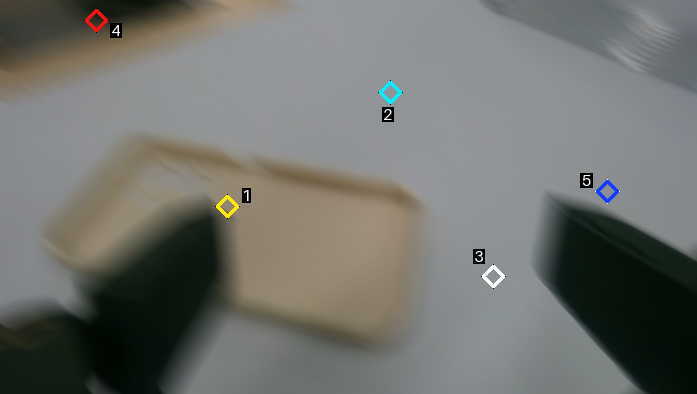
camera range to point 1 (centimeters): 19
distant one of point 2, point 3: point 2
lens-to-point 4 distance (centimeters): 158
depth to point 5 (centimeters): 20
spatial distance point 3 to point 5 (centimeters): 9
